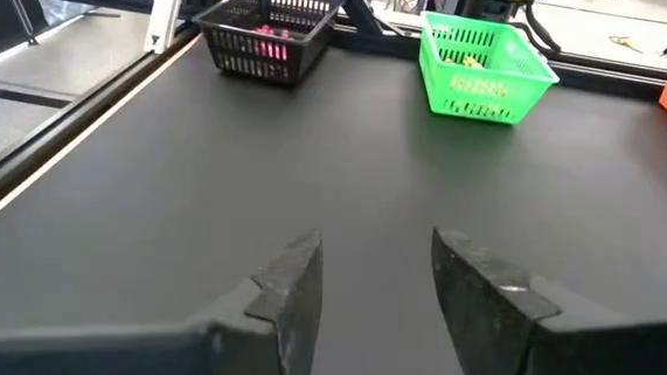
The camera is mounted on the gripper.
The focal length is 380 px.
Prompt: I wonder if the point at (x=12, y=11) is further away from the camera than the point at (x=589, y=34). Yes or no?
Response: No.

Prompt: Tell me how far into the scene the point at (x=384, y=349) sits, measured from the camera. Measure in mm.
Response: 189 millimetres.

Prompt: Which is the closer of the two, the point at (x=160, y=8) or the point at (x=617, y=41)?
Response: The point at (x=160, y=8).

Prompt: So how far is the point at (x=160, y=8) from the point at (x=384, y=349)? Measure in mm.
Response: 411 millimetres.

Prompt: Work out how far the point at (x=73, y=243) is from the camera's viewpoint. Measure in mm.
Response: 217 millimetres.

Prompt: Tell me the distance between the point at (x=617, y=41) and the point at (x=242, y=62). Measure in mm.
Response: 3693 millimetres.

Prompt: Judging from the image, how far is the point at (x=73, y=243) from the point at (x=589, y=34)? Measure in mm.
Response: 3826 millimetres.

